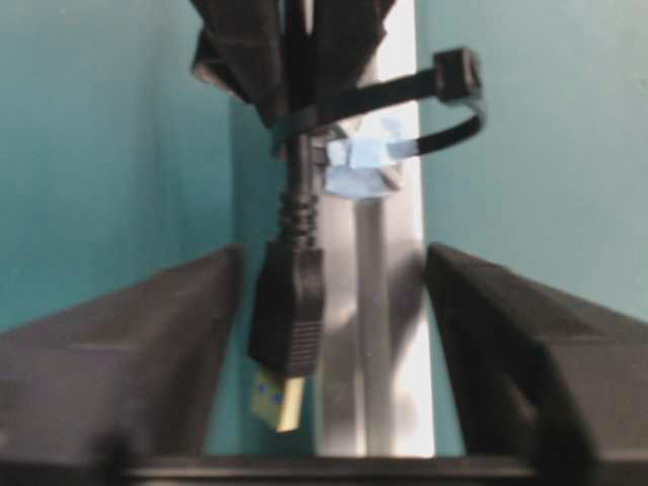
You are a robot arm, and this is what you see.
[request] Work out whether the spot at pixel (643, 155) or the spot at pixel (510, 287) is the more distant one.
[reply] spot at pixel (643, 155)
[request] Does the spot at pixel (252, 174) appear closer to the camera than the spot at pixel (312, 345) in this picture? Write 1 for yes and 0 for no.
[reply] 0
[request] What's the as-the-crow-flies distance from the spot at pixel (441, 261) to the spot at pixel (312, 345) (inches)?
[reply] 1.4
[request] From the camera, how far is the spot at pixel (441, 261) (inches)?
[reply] 5.7
